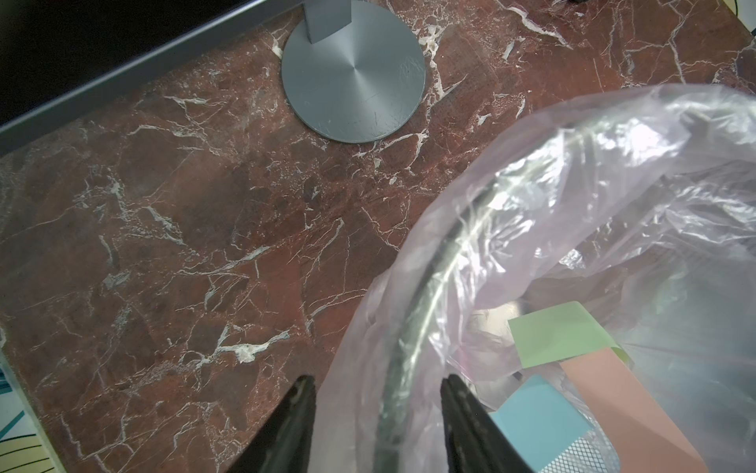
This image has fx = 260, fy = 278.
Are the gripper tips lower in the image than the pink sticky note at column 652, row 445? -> No.
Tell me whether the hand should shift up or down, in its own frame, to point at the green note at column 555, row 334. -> In the end effector's frame, the vertical direction toward the green note at column 555, row 334 is down.
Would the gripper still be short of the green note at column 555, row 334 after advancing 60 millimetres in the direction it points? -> yes
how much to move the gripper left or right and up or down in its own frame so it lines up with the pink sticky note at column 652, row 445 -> Move the gripper 169 millimetres to the right and 93 millimetres down.
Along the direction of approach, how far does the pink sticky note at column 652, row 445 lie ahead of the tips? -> 27 millimetres along the approach axis.
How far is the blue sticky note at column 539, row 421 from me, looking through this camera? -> I'd say 231 millimetres.
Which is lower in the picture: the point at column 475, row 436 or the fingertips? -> In the picture, the point at column 475, row 436 appears lower than the fingertips.
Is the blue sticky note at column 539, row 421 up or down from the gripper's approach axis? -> Move the gripper down.
